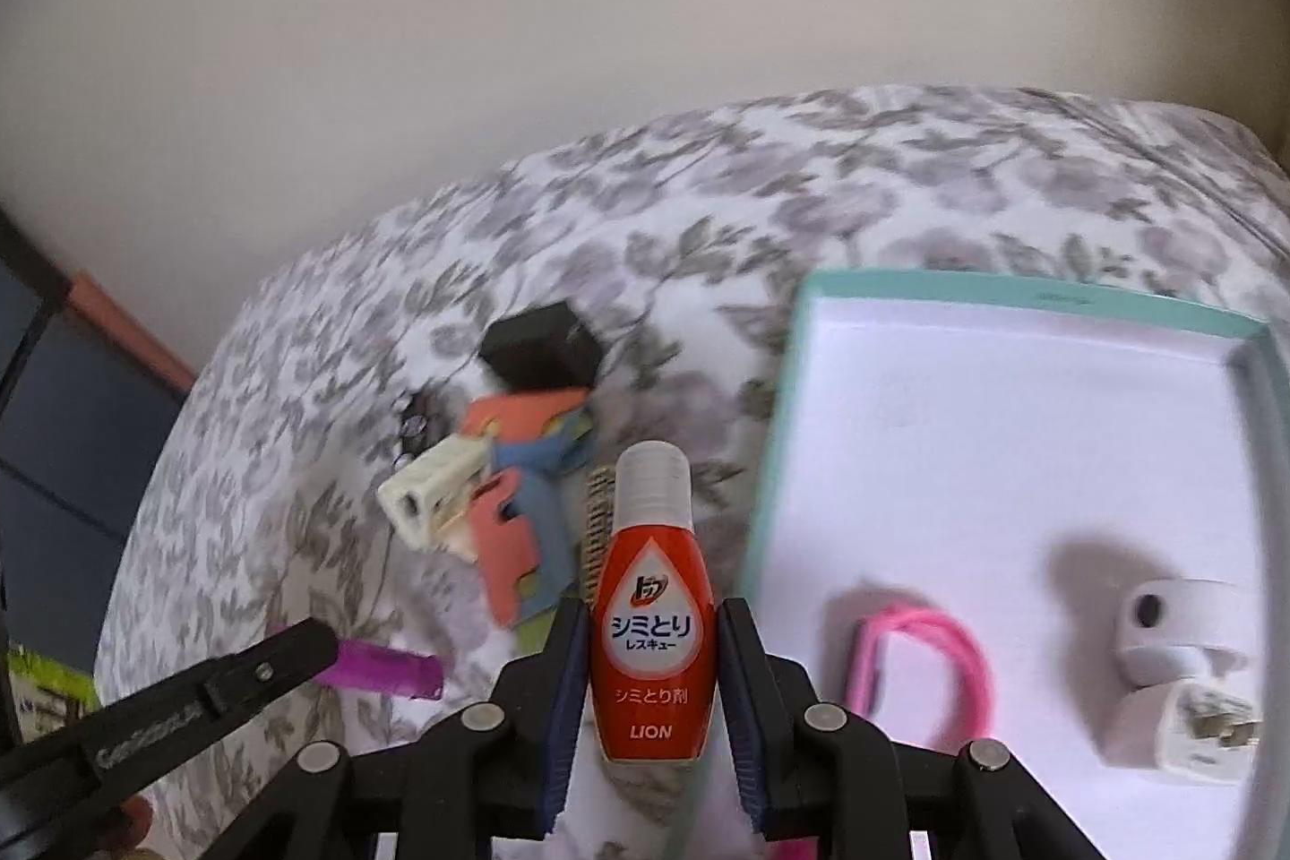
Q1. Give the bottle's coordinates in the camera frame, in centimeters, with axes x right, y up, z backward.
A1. 0.1, -3.6, -10.8

